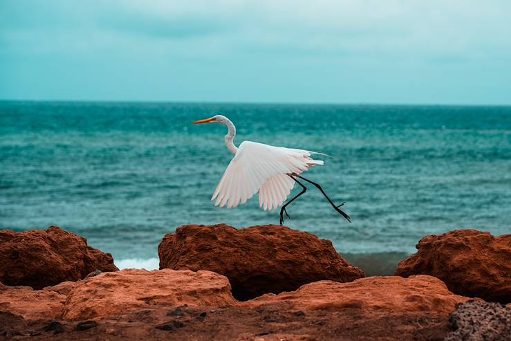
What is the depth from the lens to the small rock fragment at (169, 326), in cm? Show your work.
Opposite edges: (157, 329), (183, 322)
Actual span across the line of sight ~ 15.7 cm
Apparent span = sqrt((183 - 157)**2 + (329 - 322)**2) = 27 px
Focal length ~ 1270 px
Depth = focal length * actual span / apparent span = 1270 * 15.7 / 27 = 738.5 cm
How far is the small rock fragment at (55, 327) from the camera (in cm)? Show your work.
Opposite edges: (43, 329), (65, 326)
Actual span across the line of sight ~ 13.1 cm
Apparent span = sqrt((65 - 43)**2 + (329 - 326)**2) = 22 px
Depth = focal length * actual span / apparent span = 1270 * 13.1 / 22 = 756.2 cm
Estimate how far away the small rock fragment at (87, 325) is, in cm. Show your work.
Opposite edges: (75, 328), (97, 322)
Actual span across the line of sight ~ 13.6 cm
Apparent span = sqrt((97 - 75)**2 + (328 - 322)**2) = 23 px
Depth = focal length * actual span / apparent span = 1270 * 13.6 / 23 = 751.0 cm
